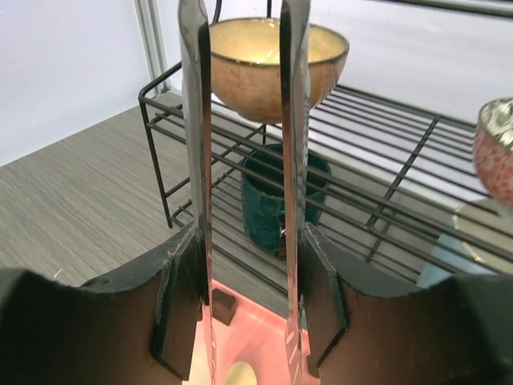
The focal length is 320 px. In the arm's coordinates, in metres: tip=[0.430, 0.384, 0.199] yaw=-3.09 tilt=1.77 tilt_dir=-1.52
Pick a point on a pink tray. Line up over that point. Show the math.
Pink tray: at (253, 338)
Where the gripper would land: (249, 375)
Offset right in the picture: about 0.004 m
Offset up in the picture: about 0.030 m
Picture right, in the arm's axes = (cos(yaw), sin(yaw)) = (cos(-3.09), sin(-3.09)) = (-0.999, -0.052)
Picture up, in the arm's axes = (-sin(yaw), cos(yaw)) = (0.052, -0.999)
Move = offset right * picture right + offset up * picture up = 0.004 * (-0.999, -0.052) + 0.030 * (0.052, -0.999) = (-0.002, -0.030) m
Goal = tip + move = (0.430, 0.384) + (-0.002, -0.030) = (0.428, 0.354) m
Distance to move = sqrt((-0.002)^2 + (-0.030)^2) = 0.030 m
Lined up to begin with (within 0.02 m)? 0.030 >= 0.02, so no
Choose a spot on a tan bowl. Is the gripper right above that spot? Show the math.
Tan bowl: at (244, 44)
Where the gripper would land: (249, 375)
Offset right in the picture: about -0.010 m
Offset up in the picture: about 0.201 m
Picture right, in the arm's axes = (cos(yaw), sin(yaw)) = (cos(-3.09), sin(-3.09)) = (-0.999, -0.052)
Picture up, in the arm's axes = (-sin(yaw), cos(yaw)) = (0.052, -0.999)
Move = offset right * picture right + offset up * picture up = -0.010 * (-0.999, -0.052) + 0.201 * (0.052, -0.999) = (0.020, -0.200) m
Goal = tip + move = (0.430, 0.384) + (0.020, -0.200) = (0.450, 0.184) m
Distance to move = sqrt(0.020^2 + (-0.200)^2) = 0.201 m
Lined up (within 0.02 m)? 0.201 >= 0.02, so no
